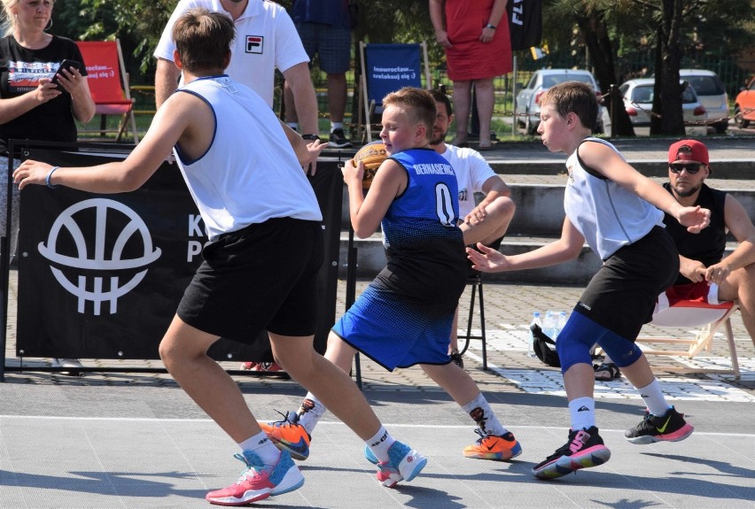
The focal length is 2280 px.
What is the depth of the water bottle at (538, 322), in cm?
1577.3
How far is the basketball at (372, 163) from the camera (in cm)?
1168.0
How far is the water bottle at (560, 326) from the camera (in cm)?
1632.8
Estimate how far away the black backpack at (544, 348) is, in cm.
1432.8
